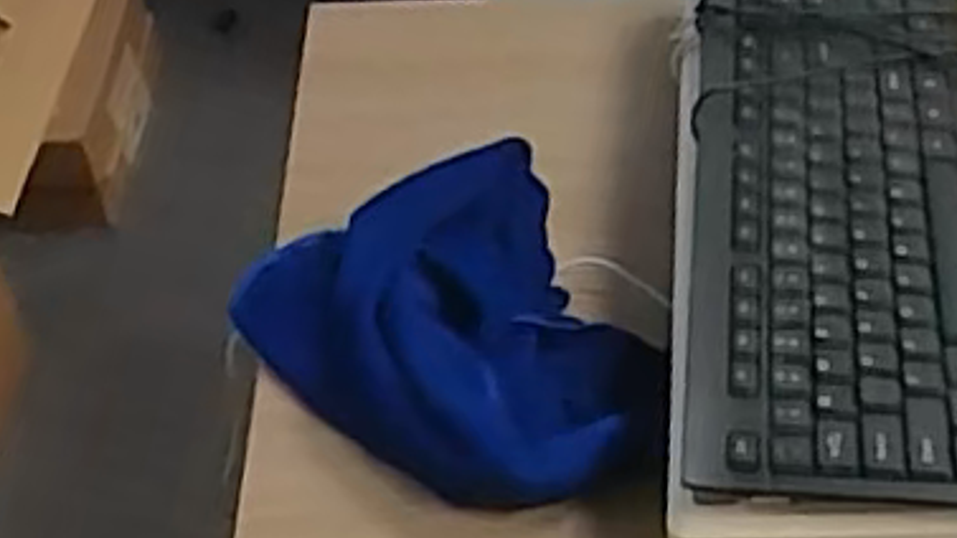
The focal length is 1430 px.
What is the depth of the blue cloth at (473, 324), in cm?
73.2
